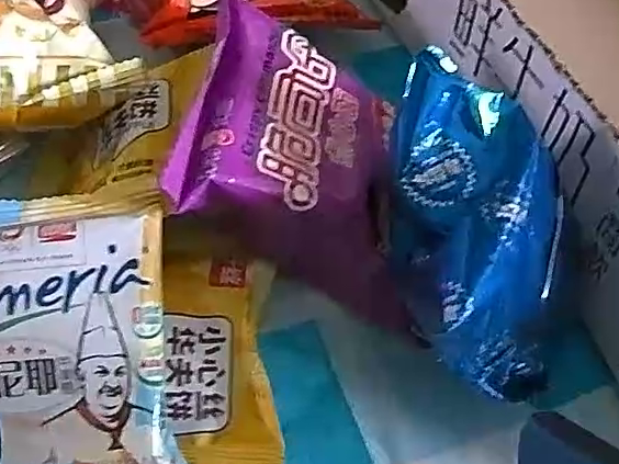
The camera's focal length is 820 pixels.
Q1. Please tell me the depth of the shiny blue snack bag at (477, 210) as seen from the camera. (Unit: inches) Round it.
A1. Around 8 inches.

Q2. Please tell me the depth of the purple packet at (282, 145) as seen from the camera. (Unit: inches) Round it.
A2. Around 9 inches.

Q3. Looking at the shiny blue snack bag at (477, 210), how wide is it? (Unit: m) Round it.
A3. Around 0.05 meters, I'd say.

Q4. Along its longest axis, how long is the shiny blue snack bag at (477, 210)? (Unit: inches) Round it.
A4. Roughly 3 inches.

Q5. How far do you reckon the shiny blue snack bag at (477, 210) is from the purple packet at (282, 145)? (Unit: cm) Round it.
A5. About 6 centimeters.

